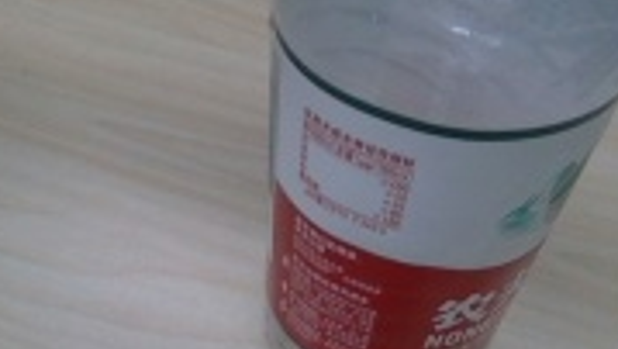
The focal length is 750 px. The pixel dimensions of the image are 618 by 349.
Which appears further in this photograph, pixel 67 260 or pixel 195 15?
pixel 195 15

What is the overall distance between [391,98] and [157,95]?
202mm

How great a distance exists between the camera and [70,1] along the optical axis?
0.352 meters

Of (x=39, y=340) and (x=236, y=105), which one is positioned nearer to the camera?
(x=39, y=340)

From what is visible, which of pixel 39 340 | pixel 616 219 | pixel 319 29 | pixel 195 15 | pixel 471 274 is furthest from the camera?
pixel 195 15

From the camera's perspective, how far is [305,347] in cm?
19.2

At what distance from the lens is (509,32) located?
0.116m

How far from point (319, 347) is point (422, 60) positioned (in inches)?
3.64

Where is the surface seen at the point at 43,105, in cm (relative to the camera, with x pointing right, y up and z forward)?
(-11.1, 2.9, 30.5)

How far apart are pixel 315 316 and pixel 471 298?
3.7 cm

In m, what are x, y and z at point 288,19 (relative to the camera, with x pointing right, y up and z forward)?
(-0.004, 0.026, 0.131)

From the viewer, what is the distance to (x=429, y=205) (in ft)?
0.455

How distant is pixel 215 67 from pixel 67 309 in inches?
5.10

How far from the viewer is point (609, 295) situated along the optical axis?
25.5 centimetres

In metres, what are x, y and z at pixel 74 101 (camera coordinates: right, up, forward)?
(-0.098, 0.030, 0.306)

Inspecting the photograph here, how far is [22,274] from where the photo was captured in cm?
24.7

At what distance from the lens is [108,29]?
0.338 metres

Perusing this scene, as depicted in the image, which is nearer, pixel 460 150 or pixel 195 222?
pixel 460 150

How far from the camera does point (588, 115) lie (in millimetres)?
130

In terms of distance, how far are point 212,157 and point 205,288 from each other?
0.198ft

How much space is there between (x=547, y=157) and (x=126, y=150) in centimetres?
19.1

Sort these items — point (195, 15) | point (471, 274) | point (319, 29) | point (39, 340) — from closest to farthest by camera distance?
1. point (319, 29)
2. point (471, 274)
3. point (39, 340)
4. point (195, 15)

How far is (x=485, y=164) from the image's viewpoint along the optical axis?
131mm
